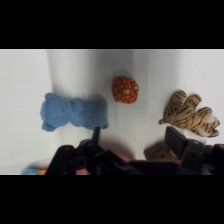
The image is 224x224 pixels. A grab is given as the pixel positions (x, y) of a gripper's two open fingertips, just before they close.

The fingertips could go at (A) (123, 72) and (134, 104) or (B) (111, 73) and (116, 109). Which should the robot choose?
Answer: A

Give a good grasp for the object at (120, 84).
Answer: [[123, 108], [126, 72]]

